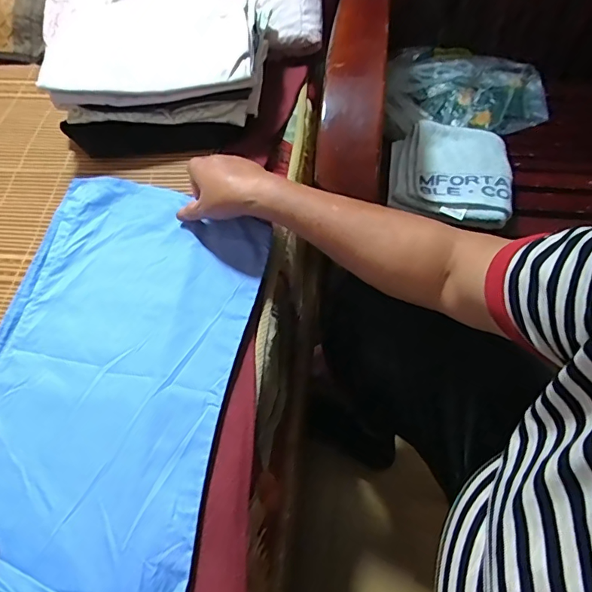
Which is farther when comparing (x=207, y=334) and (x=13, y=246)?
(x=13, y=246)

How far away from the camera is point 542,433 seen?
0.320m

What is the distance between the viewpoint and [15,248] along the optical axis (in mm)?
603

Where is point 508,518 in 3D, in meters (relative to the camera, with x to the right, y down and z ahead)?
(0.141, 0.148, 0.309)

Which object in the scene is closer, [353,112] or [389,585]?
[353,112]

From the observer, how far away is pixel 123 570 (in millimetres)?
395

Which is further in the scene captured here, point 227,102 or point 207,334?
point 227,102

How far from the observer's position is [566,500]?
0.278 m

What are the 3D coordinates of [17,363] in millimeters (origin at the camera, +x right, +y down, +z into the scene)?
(-302, 73, 506)

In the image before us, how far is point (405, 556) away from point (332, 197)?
0.611 metres

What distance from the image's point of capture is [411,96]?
2.868 feet

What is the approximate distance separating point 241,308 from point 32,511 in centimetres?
27.7

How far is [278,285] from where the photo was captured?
1.863 feet

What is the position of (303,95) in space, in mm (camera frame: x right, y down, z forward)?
(12, -310, 720)

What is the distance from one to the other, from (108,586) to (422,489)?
0.564 meters

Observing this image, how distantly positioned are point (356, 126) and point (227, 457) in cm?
38.0

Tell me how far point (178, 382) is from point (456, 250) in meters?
0.307

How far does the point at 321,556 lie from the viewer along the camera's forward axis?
768 mm

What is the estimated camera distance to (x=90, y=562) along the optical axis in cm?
40.1

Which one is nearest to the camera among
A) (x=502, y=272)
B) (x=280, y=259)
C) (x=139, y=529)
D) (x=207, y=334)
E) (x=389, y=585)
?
(x=502, y=272)

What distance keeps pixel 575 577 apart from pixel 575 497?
43 mm

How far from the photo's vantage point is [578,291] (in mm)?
300

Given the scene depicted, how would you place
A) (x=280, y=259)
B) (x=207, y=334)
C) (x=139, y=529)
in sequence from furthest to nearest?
(x=280, y=259) → (x=207, y=334) → (x=139, y=529)
